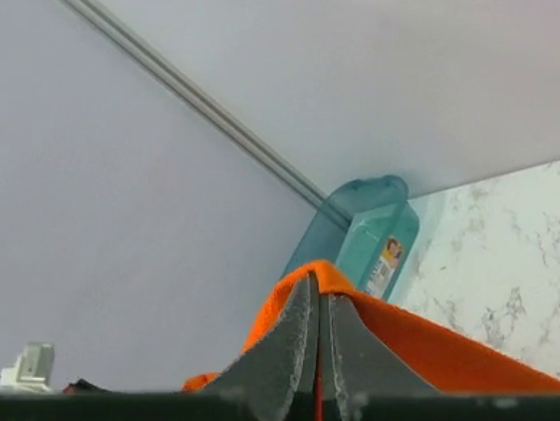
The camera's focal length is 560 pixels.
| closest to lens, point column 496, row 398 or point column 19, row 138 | point column 496, row 398 |
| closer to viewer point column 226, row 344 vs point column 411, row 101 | point column 411, row 101 |
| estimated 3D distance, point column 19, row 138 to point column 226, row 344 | 47.8 cm |
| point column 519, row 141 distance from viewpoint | 82.7 cm |
